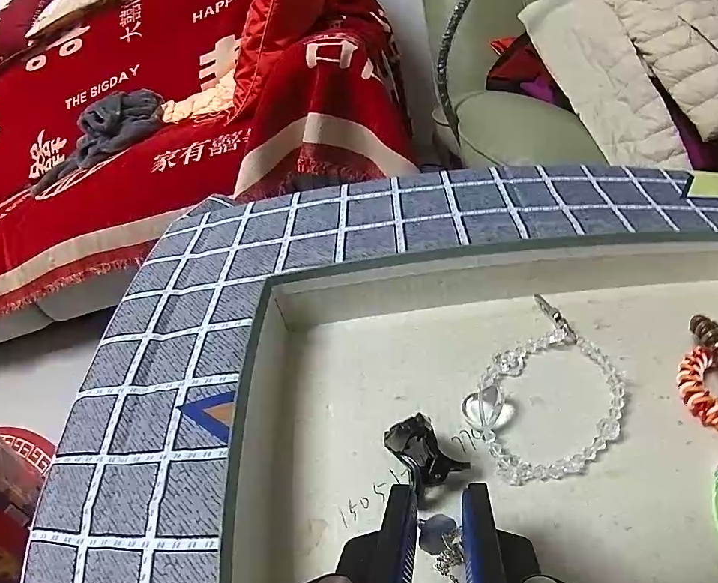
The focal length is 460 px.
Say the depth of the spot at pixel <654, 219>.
286mm
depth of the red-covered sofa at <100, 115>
1076mm
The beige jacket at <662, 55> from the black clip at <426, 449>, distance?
647mm
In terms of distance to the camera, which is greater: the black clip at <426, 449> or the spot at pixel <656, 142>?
The spot at pixel <656, 142>
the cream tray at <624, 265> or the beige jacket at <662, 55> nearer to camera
The cream tray
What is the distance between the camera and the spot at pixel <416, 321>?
229mm
